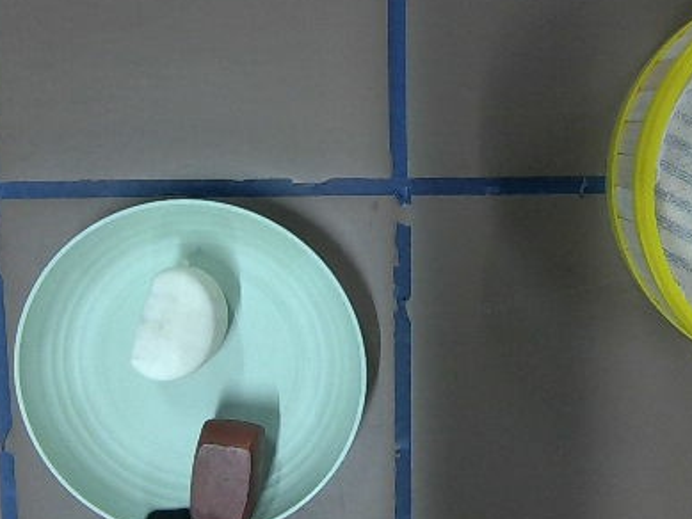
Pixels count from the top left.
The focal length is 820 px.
| the point at <278, 489> z-depth | 49.1 centimetres |
| camera range to the point at <682, 256> | 44.7 centimetres |
| the point at <38, 487>/the point at <691, 272> farther from lens | the point at <38, 487> |
